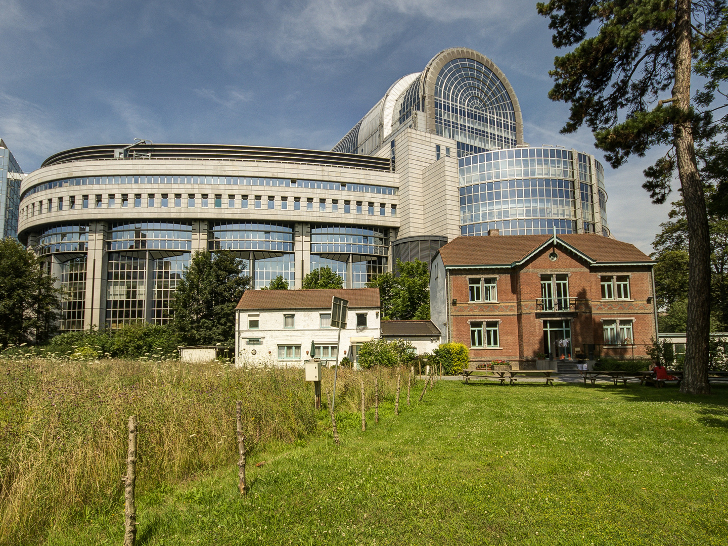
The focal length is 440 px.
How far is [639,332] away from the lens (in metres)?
33.3

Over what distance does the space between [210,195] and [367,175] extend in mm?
22526

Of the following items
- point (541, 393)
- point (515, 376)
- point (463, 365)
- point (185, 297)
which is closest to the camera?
point (541, 393)

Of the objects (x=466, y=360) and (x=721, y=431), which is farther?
(x=466, y=360)

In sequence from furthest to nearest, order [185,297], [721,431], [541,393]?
[185,297]
[541,393]
[721,431]

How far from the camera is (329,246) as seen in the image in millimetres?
62642

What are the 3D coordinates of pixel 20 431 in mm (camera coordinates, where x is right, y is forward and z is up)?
(-4903, 6213, -2261)

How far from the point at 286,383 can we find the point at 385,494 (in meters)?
6.32

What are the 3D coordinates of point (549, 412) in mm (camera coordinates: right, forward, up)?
(5538, 13253, -4153)

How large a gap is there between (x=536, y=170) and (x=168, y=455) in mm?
58261

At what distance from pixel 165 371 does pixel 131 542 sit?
870 cm

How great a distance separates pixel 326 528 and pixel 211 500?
1.95 metres

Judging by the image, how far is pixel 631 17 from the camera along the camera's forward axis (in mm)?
16460

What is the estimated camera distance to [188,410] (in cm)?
842

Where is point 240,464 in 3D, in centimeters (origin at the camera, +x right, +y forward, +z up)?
(-183, 649, -283)

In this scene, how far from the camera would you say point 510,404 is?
1500 centimetres

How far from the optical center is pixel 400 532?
5.34 metres

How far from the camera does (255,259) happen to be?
61.0m

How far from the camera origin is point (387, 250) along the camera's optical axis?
2599 inches

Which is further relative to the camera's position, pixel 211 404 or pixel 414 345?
pixel 414 345

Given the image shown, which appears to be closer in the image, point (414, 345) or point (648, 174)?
point (648, 174)

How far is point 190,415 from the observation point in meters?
8.27

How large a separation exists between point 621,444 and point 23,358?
22754 mm
